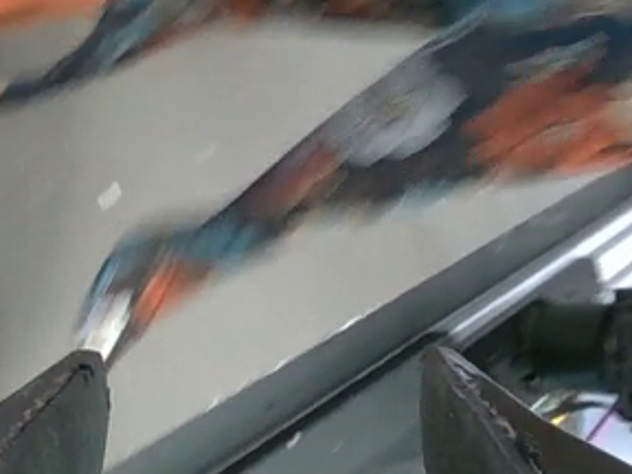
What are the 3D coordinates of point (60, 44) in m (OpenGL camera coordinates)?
(-0.117, 0.088, -0.386)

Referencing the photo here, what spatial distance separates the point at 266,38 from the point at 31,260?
7.27 inches

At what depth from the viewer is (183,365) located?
1.394 feet

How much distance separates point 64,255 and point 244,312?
0.109 m

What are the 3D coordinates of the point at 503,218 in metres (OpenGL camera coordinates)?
(0.133, 0.013, -0.624)

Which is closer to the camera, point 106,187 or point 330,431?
point 106,187

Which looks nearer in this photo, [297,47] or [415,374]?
[297,47]

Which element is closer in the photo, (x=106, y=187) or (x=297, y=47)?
(x=106, y=187)

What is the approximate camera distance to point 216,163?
44.4 cm

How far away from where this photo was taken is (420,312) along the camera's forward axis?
0.562m

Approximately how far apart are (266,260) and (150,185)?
0.082 metres

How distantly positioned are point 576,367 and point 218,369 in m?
0.261

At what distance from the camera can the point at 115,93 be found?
1.326ft

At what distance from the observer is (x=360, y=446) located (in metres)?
0.508

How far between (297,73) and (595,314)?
0.259 metres

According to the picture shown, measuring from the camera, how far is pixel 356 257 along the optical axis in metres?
0.515

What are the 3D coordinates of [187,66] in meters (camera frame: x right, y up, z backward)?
(-0.066, 0.086, -0.434)

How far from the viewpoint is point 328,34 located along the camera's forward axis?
506 mm

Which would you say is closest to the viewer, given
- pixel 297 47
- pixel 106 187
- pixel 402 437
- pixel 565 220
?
pixel 106 187

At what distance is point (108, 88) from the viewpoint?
40.2cm

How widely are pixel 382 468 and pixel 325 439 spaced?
0.170 feet

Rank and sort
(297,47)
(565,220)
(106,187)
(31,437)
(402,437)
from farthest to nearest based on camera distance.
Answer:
1. (565,220)
2. (402,437)
3. (297,47)
4. (106,187)
5. (31,437)

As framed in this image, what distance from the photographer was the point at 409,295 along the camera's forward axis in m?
0.551
